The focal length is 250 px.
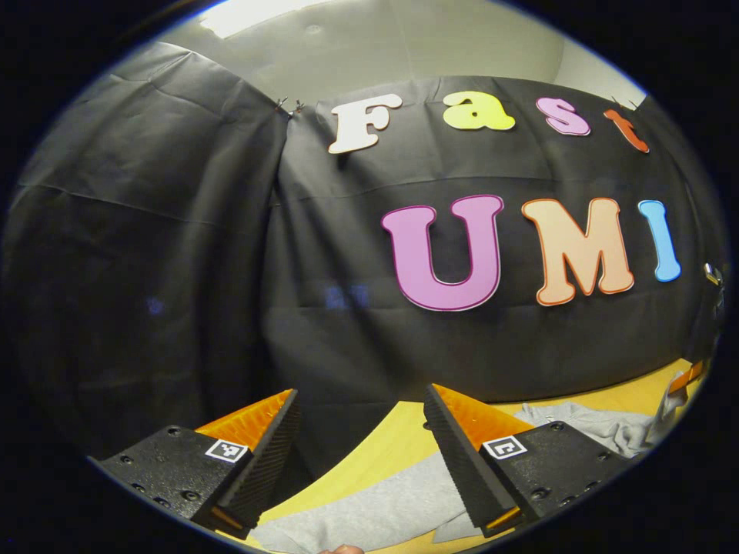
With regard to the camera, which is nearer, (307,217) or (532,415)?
(532,415)

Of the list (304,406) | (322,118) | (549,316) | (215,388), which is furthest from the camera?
(322,118)

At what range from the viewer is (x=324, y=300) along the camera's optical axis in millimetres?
729

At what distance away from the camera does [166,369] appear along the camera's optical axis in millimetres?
330

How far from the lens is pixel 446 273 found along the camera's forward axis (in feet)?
2.025

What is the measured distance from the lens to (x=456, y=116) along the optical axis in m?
0.635

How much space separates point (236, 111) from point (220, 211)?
461 millimetres

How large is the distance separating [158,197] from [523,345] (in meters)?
0.961

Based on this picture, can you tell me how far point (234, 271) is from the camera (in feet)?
1.930

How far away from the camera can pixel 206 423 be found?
1.208 ft

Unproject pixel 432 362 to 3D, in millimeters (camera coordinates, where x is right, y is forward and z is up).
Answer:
(174, 624, -264)

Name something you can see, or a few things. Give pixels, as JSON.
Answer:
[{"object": "grey sweatshirt", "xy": [392, 501]}]

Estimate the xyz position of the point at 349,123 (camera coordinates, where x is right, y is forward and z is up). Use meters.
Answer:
(-0.070, 0.783, 0.678)

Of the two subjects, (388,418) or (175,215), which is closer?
(175,215)

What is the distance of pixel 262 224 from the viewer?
2.385 feet

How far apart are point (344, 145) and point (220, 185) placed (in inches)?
18.52

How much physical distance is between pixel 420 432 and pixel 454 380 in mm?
195

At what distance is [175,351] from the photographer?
0.364 metres
